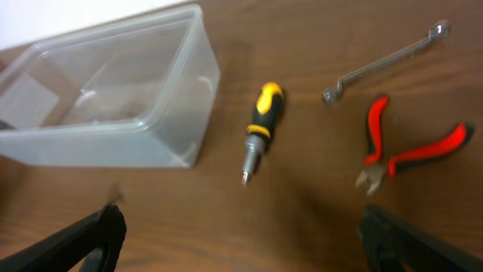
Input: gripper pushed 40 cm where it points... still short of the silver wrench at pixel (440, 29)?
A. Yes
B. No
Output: B.
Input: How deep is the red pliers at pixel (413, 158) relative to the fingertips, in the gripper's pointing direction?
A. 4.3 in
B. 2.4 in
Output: A.
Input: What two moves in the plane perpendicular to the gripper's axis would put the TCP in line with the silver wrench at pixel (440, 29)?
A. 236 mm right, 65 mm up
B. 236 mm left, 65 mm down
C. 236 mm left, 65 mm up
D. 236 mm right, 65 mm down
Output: A.
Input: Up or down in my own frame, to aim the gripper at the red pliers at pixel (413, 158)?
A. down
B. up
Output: A.
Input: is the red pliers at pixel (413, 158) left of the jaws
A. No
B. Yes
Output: A.
